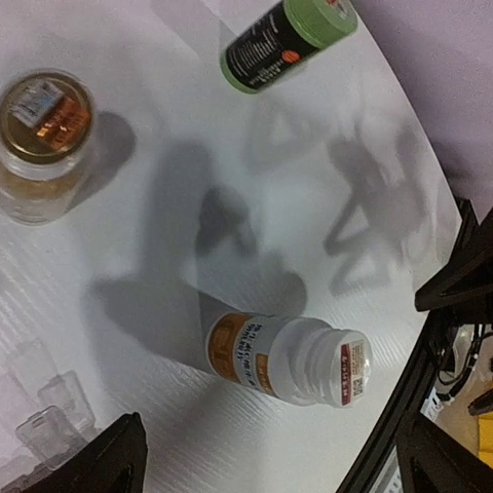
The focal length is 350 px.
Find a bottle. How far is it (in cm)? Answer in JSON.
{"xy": [302, 362], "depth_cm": 16.0}
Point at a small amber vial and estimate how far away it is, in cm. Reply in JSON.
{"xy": [44, 110], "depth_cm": 9.8}
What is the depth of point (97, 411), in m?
0.181
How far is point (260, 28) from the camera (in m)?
0.215
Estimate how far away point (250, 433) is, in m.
0.243
